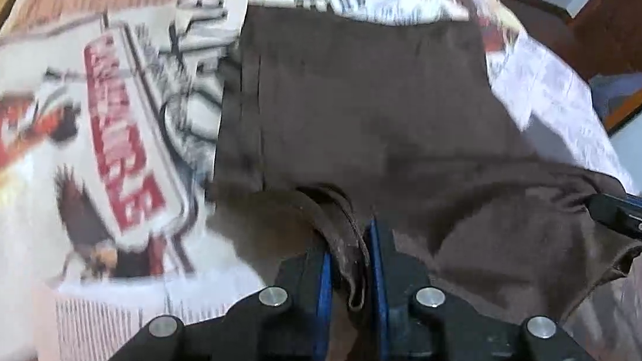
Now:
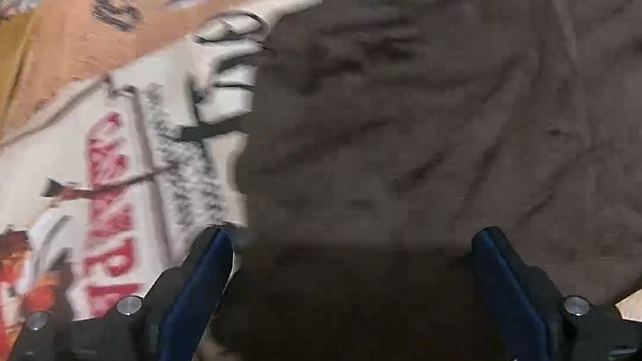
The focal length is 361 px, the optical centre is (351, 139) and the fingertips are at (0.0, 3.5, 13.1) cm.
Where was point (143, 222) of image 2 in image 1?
[133, 95]
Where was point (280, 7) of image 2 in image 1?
out of view
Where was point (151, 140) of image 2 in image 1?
[140, 54]
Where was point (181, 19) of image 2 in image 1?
out of view
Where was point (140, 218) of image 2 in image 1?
[131, 93]
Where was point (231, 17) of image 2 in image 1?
out of view
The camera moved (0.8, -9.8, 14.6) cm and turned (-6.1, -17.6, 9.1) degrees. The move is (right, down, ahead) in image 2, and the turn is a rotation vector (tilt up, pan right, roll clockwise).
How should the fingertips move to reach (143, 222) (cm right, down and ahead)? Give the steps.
In image 1: (133, 95)
Lens distortion: too large to triangulate
Depth by eye ≈ 17.7 cm
Right of the camera ≈ -11.9 cm
Down from the camera ≈ 4.7 cm
From the fingertips = (right, down, depth) - fingertips = (-11.9, 4.7, 17.7) - (0.0, 3.5, 13.1) = (-11.9, 1.2, 4.6) cm
Between the fingers? no
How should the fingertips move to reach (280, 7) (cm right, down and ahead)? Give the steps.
In image 1: out of view, so can't triangulate
Depth by eye ≈ 25.4 cm
Right of the camera ≈ -5.3 cm
Down from the camera ≈ -9.8 cm
From the fingertips = (right, down, depth) - fingertips = (-5.3, -9.8, 25.4) - (0.0, 3.5, 13.1) = (-5.3, -13.3, 12.3) cm
Between the fingers? no
